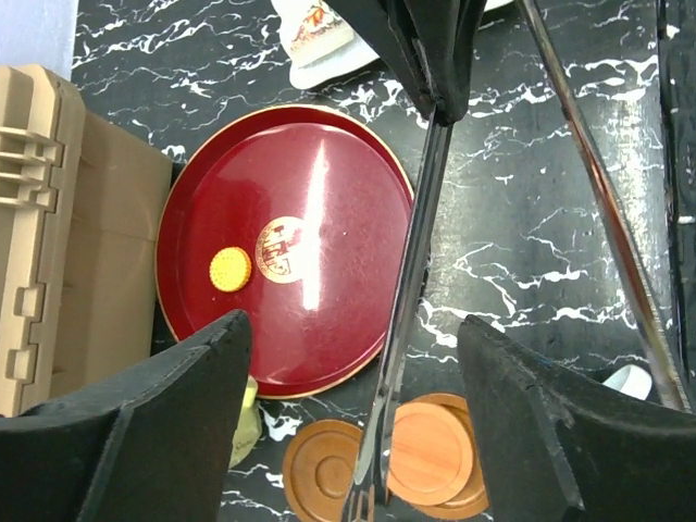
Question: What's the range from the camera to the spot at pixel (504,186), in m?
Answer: Approximately 0.437 m.

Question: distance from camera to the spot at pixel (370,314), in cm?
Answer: Its depth is about 46.2 cm.

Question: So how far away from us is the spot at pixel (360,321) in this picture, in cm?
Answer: Estimated at 46.4 cm.

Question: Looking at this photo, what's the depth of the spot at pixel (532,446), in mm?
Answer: I'd say 84 mm.

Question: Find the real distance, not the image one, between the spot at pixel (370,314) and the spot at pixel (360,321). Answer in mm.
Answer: Just about 12 mm.

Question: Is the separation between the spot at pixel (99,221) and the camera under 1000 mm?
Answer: yes

